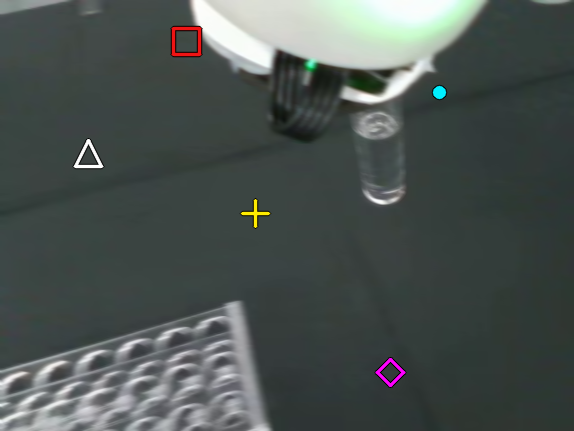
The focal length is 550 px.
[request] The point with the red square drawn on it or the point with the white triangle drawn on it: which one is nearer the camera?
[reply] The point with the white triangle drawn on it is nearer.
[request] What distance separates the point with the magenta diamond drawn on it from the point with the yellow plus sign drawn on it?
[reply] 17.9 cm or so.
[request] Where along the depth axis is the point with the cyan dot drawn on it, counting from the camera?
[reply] The point with the cyan dot drawn on it sits about 57.9 cm away.
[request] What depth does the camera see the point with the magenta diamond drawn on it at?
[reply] Around 39.8 cm.
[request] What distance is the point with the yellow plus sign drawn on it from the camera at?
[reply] It's about 48.8 cm away.
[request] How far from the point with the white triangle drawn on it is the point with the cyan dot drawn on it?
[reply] Approximately 36.2 cm.
